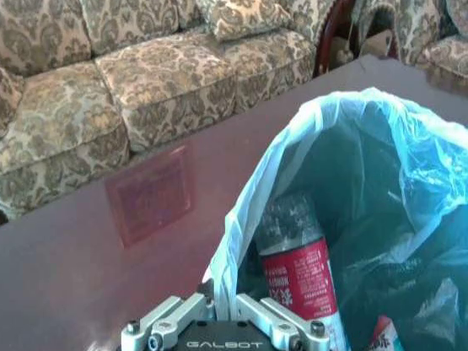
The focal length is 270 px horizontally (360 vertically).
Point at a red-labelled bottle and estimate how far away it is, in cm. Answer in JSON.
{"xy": [298, 267], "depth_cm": 25.5}
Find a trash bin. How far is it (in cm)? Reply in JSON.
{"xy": [367, 186], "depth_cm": 27.0}
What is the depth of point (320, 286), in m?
0.25
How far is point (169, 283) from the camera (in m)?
0.56
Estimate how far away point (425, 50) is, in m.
1.33
